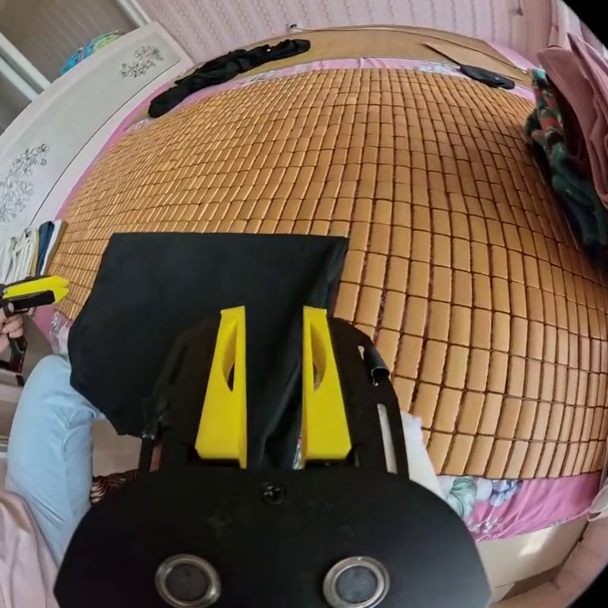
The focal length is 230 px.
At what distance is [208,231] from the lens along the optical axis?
0.305m

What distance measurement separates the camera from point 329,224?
0.260 m

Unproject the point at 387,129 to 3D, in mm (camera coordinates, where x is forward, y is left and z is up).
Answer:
(306, -139, 274)

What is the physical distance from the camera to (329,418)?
6.6cm

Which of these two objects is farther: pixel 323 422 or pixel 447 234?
pixel 447 234

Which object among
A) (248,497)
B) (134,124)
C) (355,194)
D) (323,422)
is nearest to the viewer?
(248,497)

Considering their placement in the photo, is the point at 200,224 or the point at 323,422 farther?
the point at 200,224

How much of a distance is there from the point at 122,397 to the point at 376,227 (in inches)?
15.28

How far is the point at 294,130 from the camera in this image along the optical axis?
355 millimetres

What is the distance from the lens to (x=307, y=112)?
0.369 meters

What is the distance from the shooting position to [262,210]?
0.294m

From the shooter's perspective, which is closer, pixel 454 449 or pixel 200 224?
pixel 454 449

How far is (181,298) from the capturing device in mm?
265

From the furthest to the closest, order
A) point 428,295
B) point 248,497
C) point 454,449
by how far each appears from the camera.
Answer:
point 428,295 > point 454,449 > point 248,497

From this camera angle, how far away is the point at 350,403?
0.234 feet

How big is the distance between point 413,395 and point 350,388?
14.2 centimetres

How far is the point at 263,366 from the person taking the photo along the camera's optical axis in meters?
0.216

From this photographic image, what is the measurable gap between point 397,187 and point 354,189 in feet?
0.178

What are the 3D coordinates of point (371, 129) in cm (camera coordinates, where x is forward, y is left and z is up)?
(31.2, -11.6, 27.6)

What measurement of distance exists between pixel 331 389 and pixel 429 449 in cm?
16.2

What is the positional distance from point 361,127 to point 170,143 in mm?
486

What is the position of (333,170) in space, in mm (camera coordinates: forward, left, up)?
(294, -44, 182)

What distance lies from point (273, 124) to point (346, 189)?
0.253m
